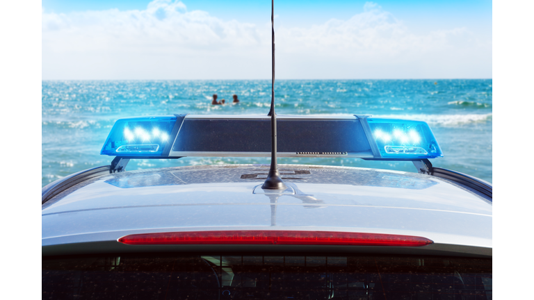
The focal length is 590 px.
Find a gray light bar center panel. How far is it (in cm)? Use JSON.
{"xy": [259, 137], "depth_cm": 197.3}
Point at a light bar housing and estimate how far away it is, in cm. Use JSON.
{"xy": [259, 137], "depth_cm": 197.5}
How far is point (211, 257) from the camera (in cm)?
105.4
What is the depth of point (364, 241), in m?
1.051
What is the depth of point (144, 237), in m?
1.056
